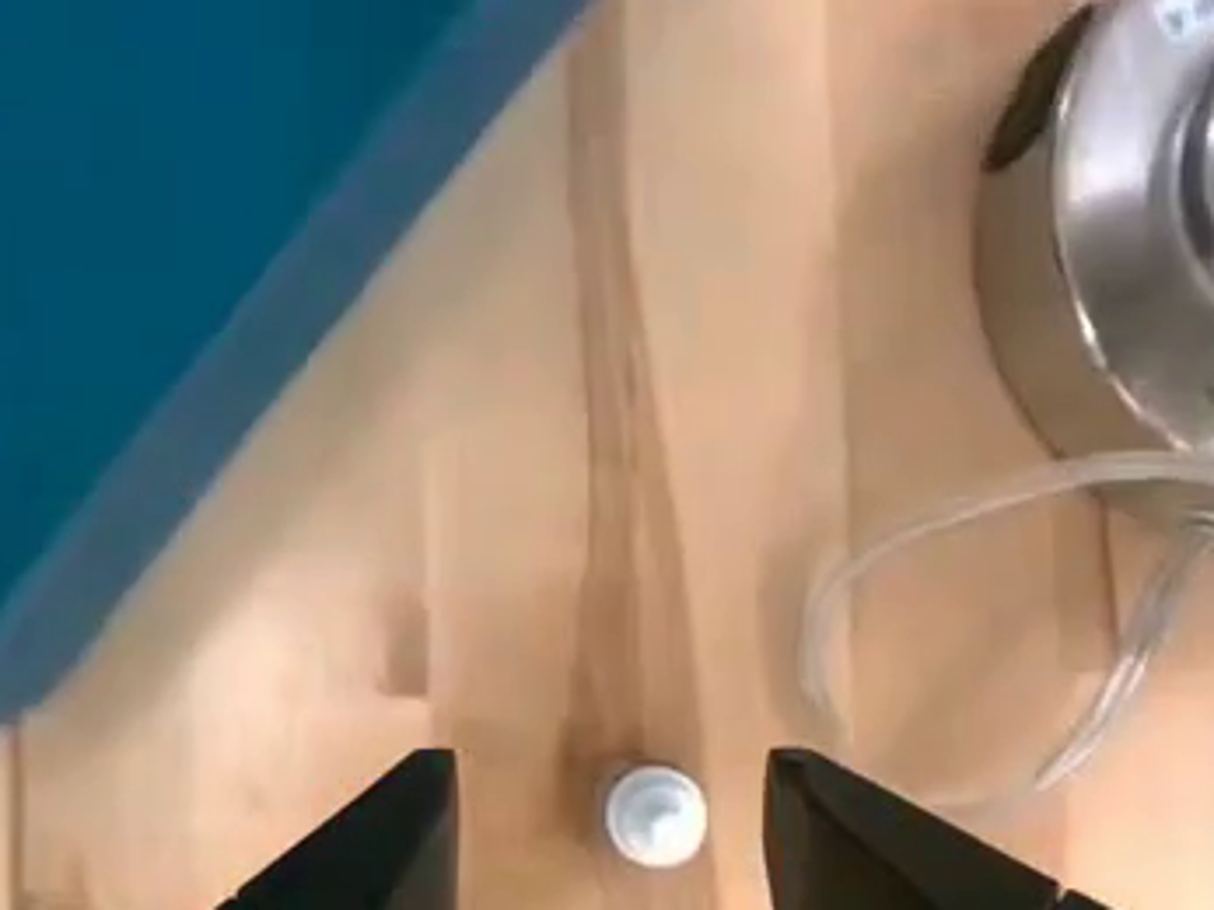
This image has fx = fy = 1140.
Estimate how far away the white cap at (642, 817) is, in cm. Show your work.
True size ≈ 1.8 cm
Edges: (607, 817), (708, 817)
Size in pixels = 708 - 607 = 101 px
Depth = focal length × true size / size in pixels = 1140 × 1.8 / 101 = 20.3 cm
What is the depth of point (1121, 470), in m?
0.218
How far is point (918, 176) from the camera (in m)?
0.243
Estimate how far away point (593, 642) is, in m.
0.238
